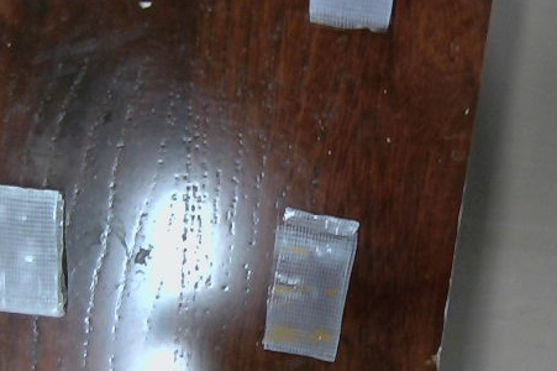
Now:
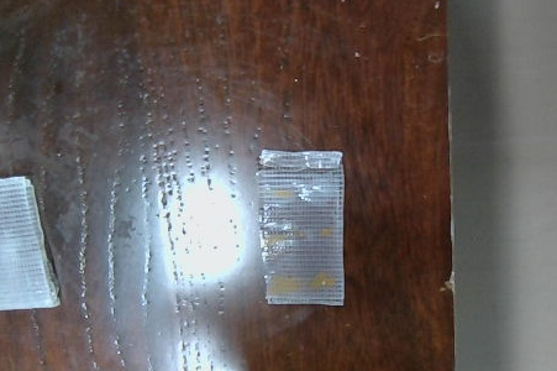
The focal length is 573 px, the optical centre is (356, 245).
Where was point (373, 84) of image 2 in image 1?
[398, 168]
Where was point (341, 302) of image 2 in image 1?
[332, 358]
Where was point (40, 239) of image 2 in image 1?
[59, 251]
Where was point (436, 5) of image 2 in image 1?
[466, 111]
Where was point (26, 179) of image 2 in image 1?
[59, 194]
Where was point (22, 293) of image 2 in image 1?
[31, 299]
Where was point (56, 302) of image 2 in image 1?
[61, 313]
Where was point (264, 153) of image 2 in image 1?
[288, 211]
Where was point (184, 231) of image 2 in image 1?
[197, 268]
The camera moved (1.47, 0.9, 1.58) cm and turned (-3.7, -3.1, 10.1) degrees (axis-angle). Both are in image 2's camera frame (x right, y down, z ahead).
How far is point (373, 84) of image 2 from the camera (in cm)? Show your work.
In image 1: (398, 168)
Lens distortion: small
Corrected for the turn = (398, 168) rotated by (3.7, 3.1, -10.1) degrees = (412, 121)
Disparity in x = 412 - 373 = 39 px
Pixels from centre = 412 - 356 = 56 px
Depth = (focal length * move right - pixels from centre * move ahead) / disparity = (573 * 1.47 - 56 * 1.58) / 39 = (842.31 - 88.48) / 39 = 753.83 / 39 = 19.3 cm
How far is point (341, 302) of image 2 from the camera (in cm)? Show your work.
In image 1: (332, 358)
Lens distortion: small
Corrected for the turn = (332, 358) rotated by (3.7, 3.1, -10.1) degrees = (380, 320)
Disparity in x = 380 - 341 = 39 px
Pixels from centre = 380 - 356 = 24 px
Depth = (focal length * move right - pixels from centre * move ahead) / disparity = (573 * 1.47 - 24 * 1.58) / 39 = (842.31 - 37.92) / 39 = 804.39 / 39 = 20.6 cm
